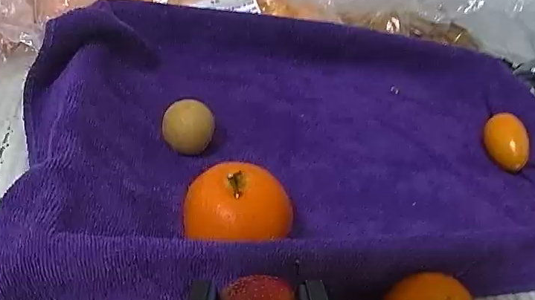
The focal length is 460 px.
Keeping the purple towel near <368, 126> where it is, which way must the small tan round fruit near <187, 126> be moved to reach it, right or left?

Right

Is the small tan round fruit near <187, 126> less than 0.5 in in width? True or false?

False

